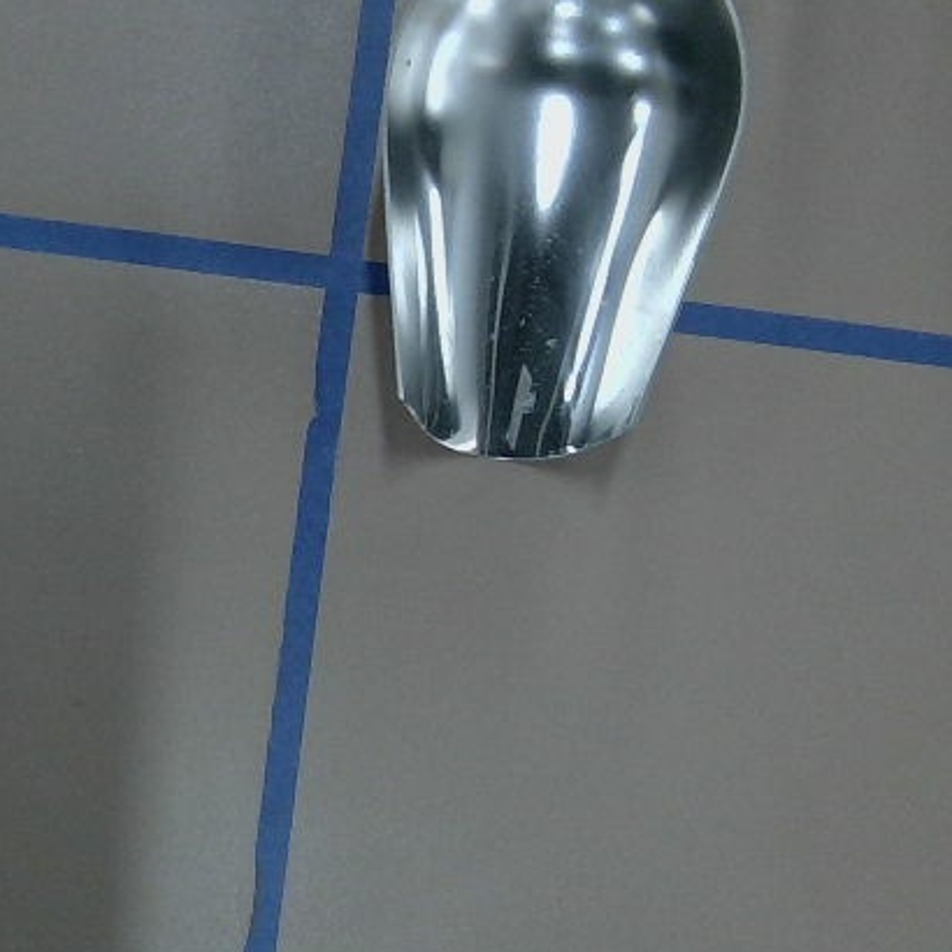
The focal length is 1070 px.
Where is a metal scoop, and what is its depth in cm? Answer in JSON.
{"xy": [567, 75], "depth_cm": 28.8}
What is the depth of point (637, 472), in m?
0.33
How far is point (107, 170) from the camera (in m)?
0.32
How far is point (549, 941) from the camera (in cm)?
32.9
